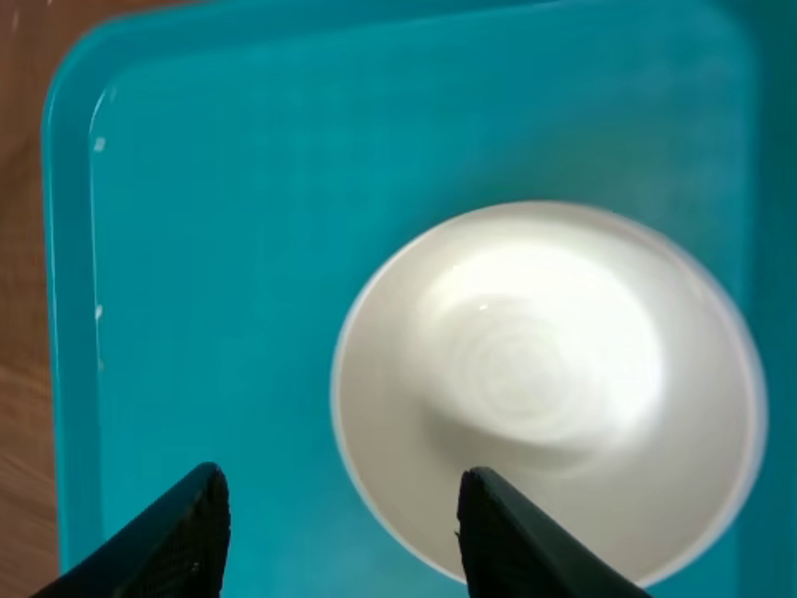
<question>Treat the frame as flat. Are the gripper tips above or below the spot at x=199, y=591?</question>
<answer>In the frame, the gripper tips are above the spot at x=199, y=591.</answer>
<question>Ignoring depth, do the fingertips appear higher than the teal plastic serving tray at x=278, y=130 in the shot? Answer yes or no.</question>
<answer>No.</answer>
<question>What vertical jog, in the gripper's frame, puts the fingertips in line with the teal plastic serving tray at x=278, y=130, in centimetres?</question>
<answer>You'd move 4.0 centimetres up.</answer>
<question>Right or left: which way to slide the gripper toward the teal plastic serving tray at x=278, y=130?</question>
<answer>Left, no doubt.</answer>
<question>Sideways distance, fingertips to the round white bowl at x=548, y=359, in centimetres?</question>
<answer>About 7.6 centimetres right, I think.</answer>
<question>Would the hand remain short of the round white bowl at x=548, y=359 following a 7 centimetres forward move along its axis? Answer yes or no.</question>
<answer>yes</answer>
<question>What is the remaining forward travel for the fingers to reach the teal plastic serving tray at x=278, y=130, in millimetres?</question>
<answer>169 millimetres along the approach axis.</answer>
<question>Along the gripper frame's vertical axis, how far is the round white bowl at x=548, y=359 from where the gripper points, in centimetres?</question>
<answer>Go 3.3 centimetres down.</answer>
